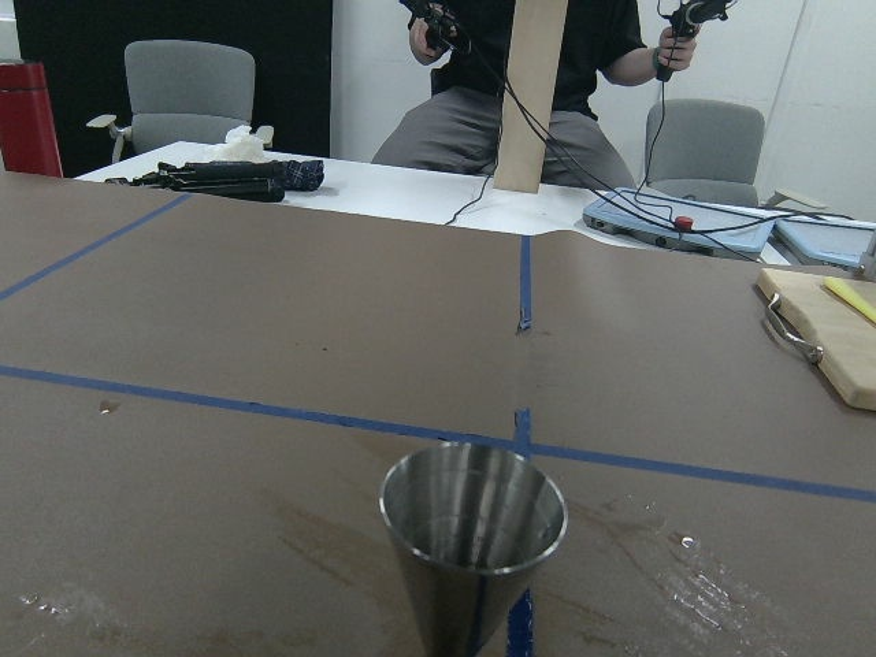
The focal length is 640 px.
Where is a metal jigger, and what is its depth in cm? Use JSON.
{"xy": [472, 516], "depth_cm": 18.8}
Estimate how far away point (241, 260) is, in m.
0.595
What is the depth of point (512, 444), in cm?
37.9
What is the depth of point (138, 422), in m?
0.368
